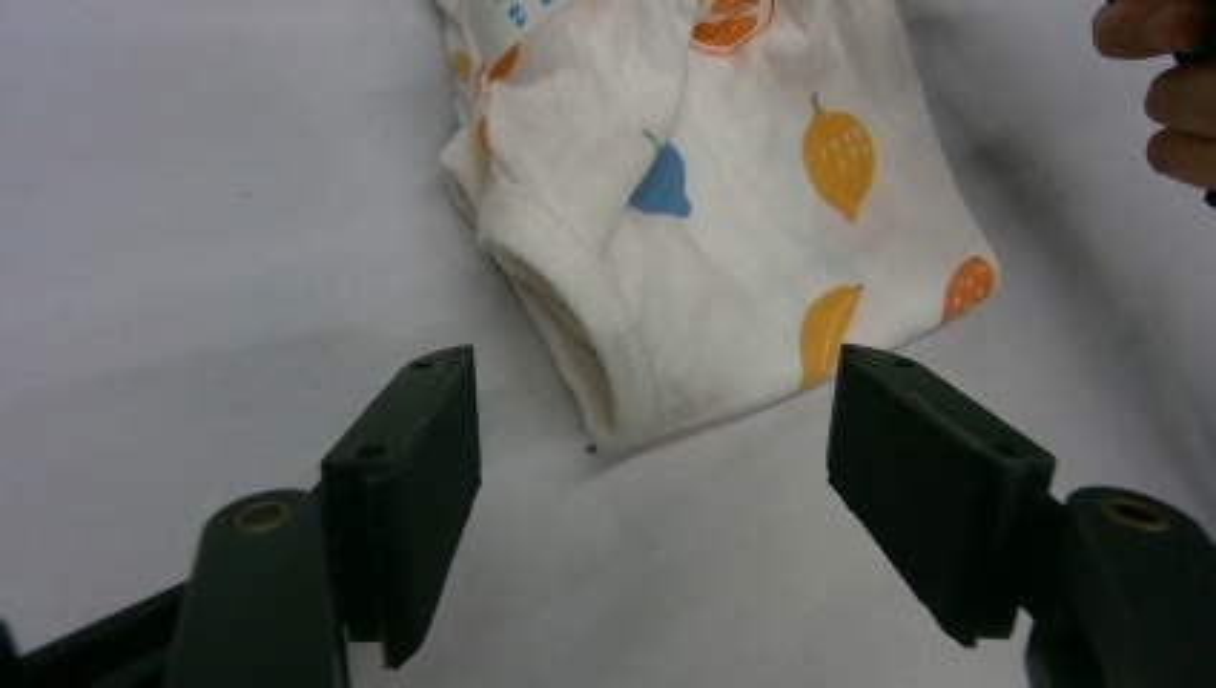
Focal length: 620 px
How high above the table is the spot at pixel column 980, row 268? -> It's 0.6in up.
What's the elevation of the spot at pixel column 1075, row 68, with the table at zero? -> It's 0.0in up.
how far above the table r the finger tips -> The drop is 1.0in.
